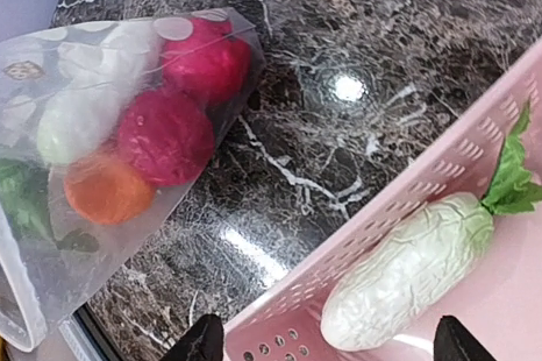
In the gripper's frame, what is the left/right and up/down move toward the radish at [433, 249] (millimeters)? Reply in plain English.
The in-plane displacement from the gripper axis to the radish at [433, 249] amounts to 54 millimeters to the right and 50 millimeters down.
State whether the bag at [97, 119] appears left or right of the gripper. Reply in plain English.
Horizontally, the bag at [97, 119] is offset from the gripper to the left.
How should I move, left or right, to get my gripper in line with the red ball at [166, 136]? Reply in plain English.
Horizontally, the red ball at [166, 136] is offset from the gripper to the left.
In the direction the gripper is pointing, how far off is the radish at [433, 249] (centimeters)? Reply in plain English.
The axial distance from the jaws to the radish at [433, 249] is 8.9 centimeters.
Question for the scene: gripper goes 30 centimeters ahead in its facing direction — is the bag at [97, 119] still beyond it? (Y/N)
N
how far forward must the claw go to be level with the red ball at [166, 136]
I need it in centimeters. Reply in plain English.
Looking down the gripper's axis, the fingertips are behind the red ball at [166, 136] by 16.4 centimeters.
